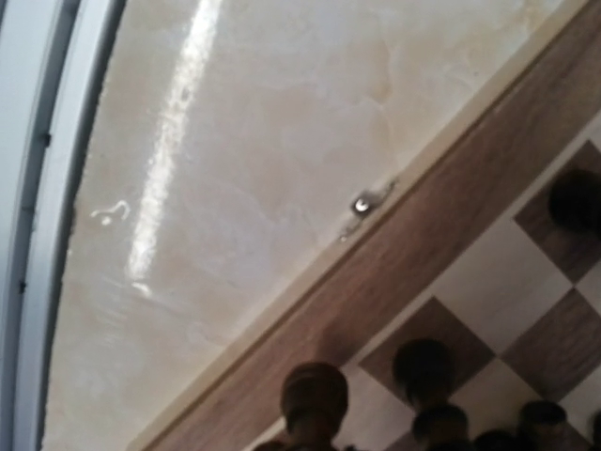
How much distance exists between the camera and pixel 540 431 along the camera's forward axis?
0.422 ft

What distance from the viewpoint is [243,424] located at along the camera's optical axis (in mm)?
149

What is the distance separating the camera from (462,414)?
106 mm

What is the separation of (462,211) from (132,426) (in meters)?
0.153

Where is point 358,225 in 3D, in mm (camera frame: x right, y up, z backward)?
(19, 0, -145)

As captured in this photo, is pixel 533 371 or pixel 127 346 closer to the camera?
pixel 533 371

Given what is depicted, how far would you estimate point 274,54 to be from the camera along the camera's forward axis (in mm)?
142

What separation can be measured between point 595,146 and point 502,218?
0.109ft

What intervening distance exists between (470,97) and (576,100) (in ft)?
0.110

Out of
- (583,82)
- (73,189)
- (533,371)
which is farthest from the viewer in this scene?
(73,189)

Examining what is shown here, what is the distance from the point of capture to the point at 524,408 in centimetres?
13.8

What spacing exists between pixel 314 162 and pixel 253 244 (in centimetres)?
3.4

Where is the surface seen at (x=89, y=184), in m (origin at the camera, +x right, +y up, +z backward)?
(-0.071, 0.014, -0.157)

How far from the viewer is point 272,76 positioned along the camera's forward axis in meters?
0.144

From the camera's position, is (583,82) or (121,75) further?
(121,75)

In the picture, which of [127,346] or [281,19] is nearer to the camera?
[281,19]

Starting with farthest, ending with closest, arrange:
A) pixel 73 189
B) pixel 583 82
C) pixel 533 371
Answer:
pixel 73 189 > pixel 533 371 > pixel 583 82

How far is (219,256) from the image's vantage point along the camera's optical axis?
0.526 feet

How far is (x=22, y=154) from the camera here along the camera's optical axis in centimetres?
15.5

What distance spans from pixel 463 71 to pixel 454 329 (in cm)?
7.8

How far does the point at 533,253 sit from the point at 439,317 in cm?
3.3

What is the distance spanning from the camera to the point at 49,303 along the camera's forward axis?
17.1cm

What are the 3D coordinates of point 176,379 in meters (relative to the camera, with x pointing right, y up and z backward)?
(-0.046, -0.058, -0.175)
